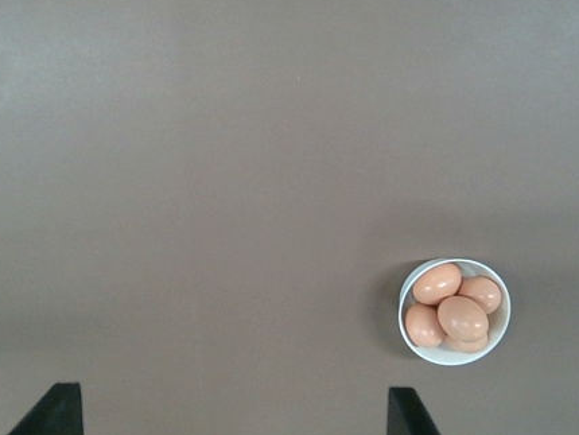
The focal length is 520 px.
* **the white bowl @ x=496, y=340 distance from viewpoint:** 0.555 meters
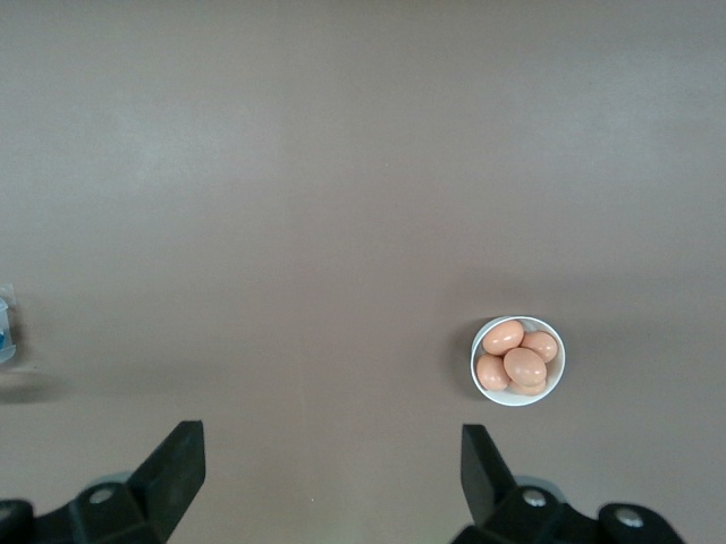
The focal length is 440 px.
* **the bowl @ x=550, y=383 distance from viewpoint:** 0.549 meters
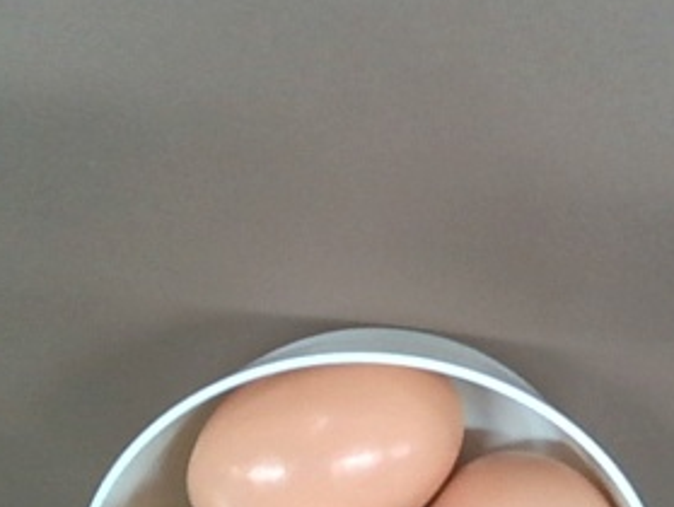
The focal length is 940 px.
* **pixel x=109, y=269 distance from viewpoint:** 0.216 meters
